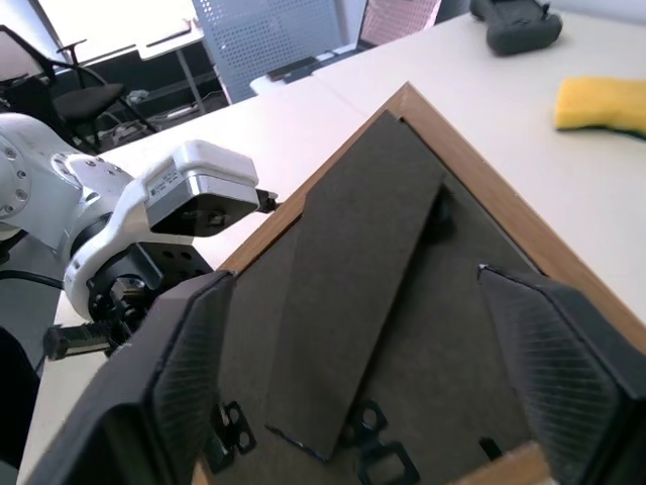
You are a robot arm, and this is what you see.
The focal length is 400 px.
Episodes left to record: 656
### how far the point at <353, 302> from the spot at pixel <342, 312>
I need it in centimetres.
They're about 0.6 cm apart.

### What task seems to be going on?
A robot seems to be handling a wood-edged picture frame lying face down on a table.

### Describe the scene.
Dark gripper fingers reach over a wood-edged frame with a dark back panel, lying on a white table. A white robot arm is on the left, and a yellow item and a dark device sit farther back on the table. An office chair and perforated panels are in the background.

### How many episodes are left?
656 episodes

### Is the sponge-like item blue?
No, it's yellow.

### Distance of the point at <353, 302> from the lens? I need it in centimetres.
The point at <353, 302> sits about 14.0 cm away.

